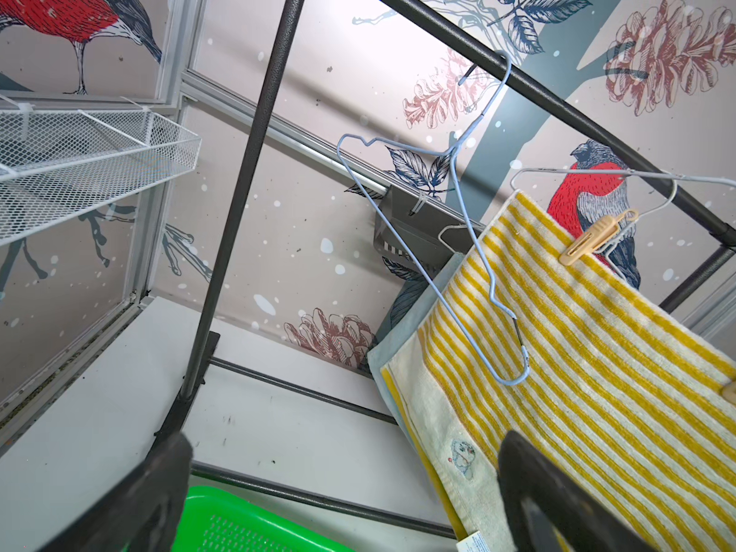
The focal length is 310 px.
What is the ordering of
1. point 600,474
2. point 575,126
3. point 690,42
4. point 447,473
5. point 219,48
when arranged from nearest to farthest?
1. point 600,474
2. point 575,126
3. point 447,473
4. point 219,48
5. point 690,42

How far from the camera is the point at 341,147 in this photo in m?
0.592

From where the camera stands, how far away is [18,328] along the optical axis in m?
0.388

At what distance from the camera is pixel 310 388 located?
659 mm

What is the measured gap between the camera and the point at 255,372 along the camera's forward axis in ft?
1.996

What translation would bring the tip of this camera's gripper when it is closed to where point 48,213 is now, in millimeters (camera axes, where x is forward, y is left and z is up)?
(141, 260, 98)

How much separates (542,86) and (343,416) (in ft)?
1.957

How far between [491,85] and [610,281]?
41.7 cm

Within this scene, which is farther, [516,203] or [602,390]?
[516,203]

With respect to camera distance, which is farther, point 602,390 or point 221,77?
point 221,77

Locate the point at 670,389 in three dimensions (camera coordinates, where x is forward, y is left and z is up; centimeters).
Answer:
(29.2, -25.8, -9.1)

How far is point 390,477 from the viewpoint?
0.590m

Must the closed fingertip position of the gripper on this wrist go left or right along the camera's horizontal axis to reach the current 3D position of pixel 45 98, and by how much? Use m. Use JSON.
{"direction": "left", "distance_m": 0.320}

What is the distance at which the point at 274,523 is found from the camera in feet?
1.138

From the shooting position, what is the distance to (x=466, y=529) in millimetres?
378

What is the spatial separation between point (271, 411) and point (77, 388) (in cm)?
29.8

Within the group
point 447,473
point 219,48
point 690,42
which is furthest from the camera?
point 690,42

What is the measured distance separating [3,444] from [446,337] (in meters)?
0.576

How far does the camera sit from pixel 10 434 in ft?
1.186

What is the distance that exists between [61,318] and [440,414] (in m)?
0.609

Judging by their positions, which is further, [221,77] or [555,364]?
[221,77]

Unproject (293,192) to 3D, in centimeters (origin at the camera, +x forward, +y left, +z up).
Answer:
(62.2, 15.5, 16.0)

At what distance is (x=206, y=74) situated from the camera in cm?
51.0

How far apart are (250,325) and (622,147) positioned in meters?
0.727

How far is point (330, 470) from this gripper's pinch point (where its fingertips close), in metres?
0.518

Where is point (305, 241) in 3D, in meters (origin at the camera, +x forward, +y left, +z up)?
(0.670, 0.140, 0.071)

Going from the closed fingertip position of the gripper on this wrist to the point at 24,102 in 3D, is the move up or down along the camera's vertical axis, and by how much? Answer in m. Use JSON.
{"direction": "up", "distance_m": 0.191}
